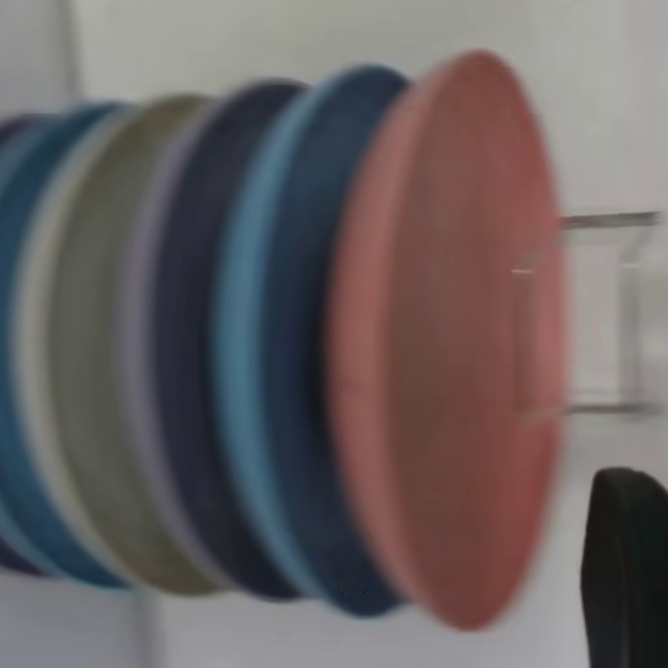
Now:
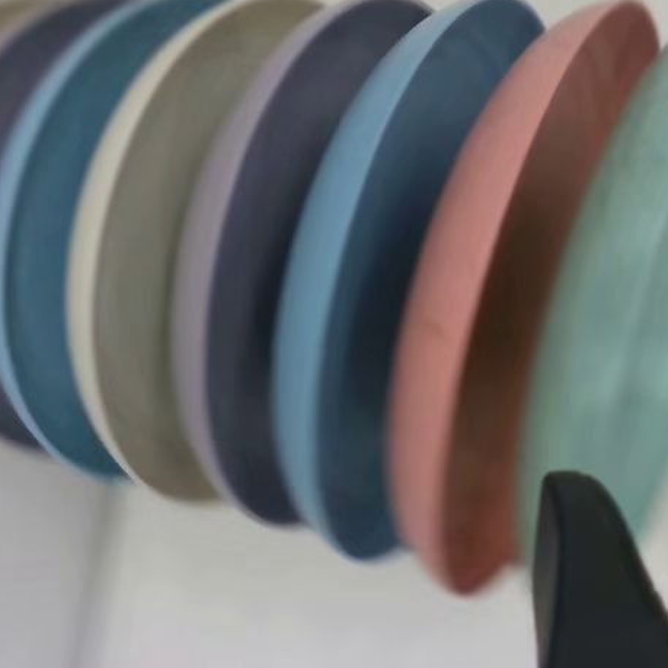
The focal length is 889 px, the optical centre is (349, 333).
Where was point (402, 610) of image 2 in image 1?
[423, 649]
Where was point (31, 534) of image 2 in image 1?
[56, 653]
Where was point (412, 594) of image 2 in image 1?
[429, 631]
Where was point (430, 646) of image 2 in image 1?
out of view
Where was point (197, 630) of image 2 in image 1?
out of view
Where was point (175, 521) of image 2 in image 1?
[189, 610]
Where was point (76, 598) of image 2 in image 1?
out of view
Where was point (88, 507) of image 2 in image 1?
[104, 614]
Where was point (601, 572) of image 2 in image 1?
on the gripper
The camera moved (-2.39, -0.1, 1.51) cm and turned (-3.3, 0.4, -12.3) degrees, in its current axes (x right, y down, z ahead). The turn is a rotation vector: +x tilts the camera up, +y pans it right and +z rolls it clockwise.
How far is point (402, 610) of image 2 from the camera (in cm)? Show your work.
In image 1: (423, 649)
Lens distortion: small
With the camera's turn undone = (423, 649) rotated by (3.3, -0.4, 12.3) degrees = (353, 600)
Shift in x = 353 - 402 = -49 px
Pixels from centre = 353 - 349 = 4 px
Depth = (focal length * move right - pixels from centre * move ahead) / shift = (889 * (-2.39) - 4 * 1.51) / (-49) = (-2124.71 - 6.04) / (-49) = -2130.75 / (-49) = 43.5 cm
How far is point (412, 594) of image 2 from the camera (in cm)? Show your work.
In image 1: (429, 631)
Lens distortion: small
With the camera's turn undone = (429, 631) rotated by (3.3, -0.4, 12.3) degrees = (363, 585)
Shift in x = 363 - 412 = -49 px
Pixels from centre = 363 - 349 = 14 px
Depth = (focal length * move right - pixels from centre * move ahead) / shift = (889 * (-2.39) - 14 * 1.51) / (-49) = (-2124.71 - 21.14) / (-49) = -2145.85 / (-49) = 43.8 cm
